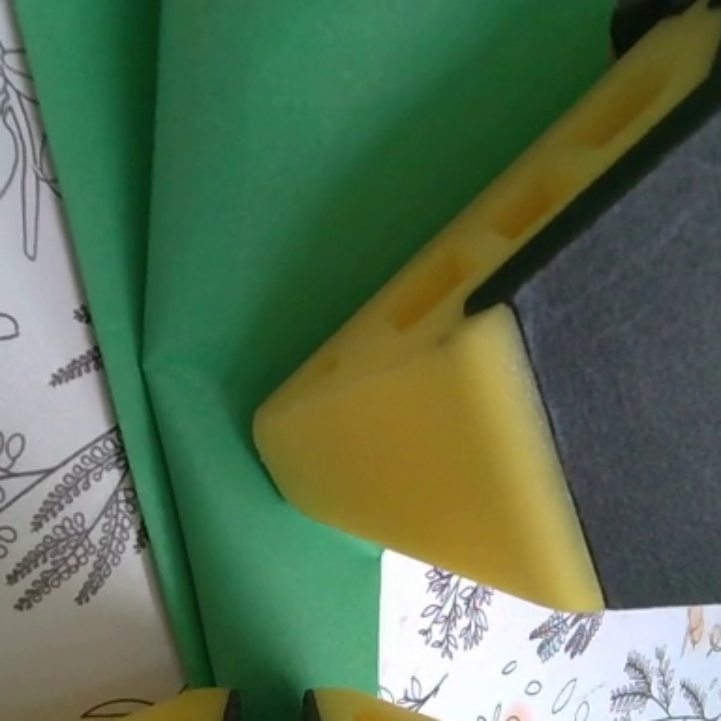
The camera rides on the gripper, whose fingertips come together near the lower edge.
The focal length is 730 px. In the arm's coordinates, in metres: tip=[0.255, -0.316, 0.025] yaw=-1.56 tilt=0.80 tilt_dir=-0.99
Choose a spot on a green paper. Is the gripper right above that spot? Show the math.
Green paper: pixel (325, 130)
Going straight down, the gripper lands at: (242, 704)
Offset right in the picture: about -0.002 m
Offset up in the picture: about 0.070 m
Picture right, in the arm's axes = (cos(yaw), sin(yaw)) = (cos(-1.56), sin(-1.56)) = (0.011, -1.000)
Picture up, in the arm's axes = (-sin(yaw), cos(yaw)) = (1.000, 0.011)
Move = offset right * picture right + offset up * picture up = -0.002 * (0.011, -1.000) + 0.070 * (1.000, 0.011) = (0.070, 0.003) m
Goal = tip + move = (0.255, -0.316) + (0.070, 0.003) = (0.325, -0.313) m
Distance to move = sqrt(0.070^2 + 0.003^2) = 0.070 m
Lined up (within 0.02 m)? 0.070 >= 0.02, so no
